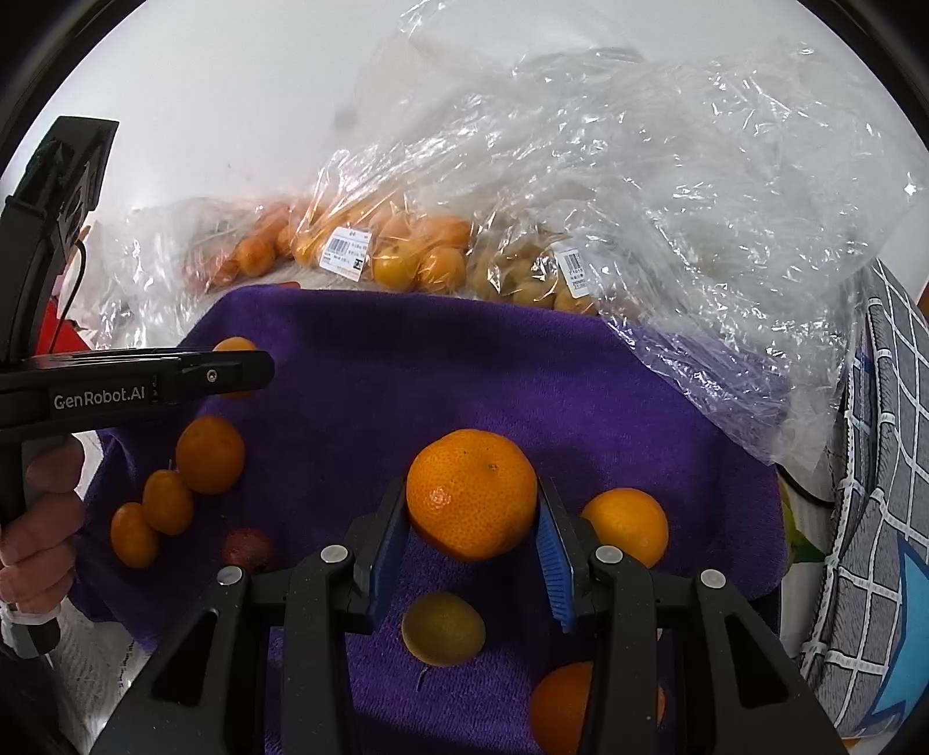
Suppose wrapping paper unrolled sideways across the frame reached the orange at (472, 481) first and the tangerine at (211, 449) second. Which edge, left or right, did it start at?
right
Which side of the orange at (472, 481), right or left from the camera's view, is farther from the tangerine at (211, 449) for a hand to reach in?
right
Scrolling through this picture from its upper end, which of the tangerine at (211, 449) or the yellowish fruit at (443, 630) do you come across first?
the tangerine
